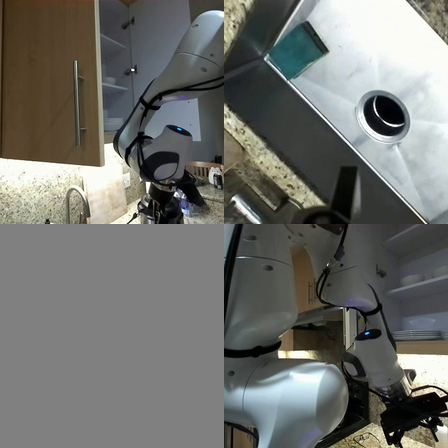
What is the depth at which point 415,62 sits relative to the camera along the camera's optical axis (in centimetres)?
65.1

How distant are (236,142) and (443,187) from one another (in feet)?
1.26

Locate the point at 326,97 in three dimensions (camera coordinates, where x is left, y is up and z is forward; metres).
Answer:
(0.016, 0.027, 0.784)

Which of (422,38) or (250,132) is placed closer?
(422,38)

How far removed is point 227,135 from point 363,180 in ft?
0.86

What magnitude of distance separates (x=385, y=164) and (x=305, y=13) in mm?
308

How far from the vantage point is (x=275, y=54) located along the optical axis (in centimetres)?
78.1

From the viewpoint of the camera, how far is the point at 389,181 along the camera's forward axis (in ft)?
2.62

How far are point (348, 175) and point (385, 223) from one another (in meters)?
0.65

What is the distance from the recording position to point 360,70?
715 millimetres

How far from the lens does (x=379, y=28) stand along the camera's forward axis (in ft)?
2.16

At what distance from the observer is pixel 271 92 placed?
801 millimetres

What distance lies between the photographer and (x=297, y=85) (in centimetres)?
81.2

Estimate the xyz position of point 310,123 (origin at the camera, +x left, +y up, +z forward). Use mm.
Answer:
(47, -23, 809)

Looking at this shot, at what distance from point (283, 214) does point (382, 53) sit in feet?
1.13

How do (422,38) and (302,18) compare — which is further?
(302,18)

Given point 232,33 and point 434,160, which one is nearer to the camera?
point 232,33

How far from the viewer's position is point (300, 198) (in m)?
0.77

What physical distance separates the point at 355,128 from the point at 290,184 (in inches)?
6.18

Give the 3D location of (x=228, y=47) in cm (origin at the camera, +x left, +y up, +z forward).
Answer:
(15.8, 9.7, 66.2)

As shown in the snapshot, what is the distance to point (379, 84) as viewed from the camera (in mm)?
709
